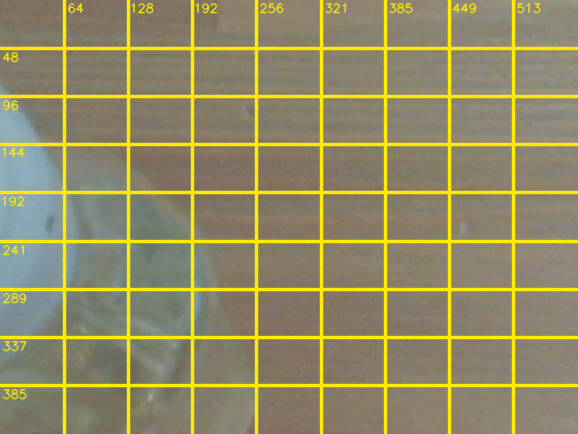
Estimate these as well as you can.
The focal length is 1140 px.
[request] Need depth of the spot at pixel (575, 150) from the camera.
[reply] 10.1 inches
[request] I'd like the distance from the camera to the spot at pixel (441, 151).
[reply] 10.0 inches
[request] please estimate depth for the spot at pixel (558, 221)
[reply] 10.0 inches
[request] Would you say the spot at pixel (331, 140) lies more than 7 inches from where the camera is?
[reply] yep
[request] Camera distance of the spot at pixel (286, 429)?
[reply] 9.5 inches
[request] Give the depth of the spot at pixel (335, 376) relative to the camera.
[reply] 9.6 inches
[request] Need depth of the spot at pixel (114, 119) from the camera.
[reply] 9.9 inches
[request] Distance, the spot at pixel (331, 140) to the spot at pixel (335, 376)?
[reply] 2.0 inches
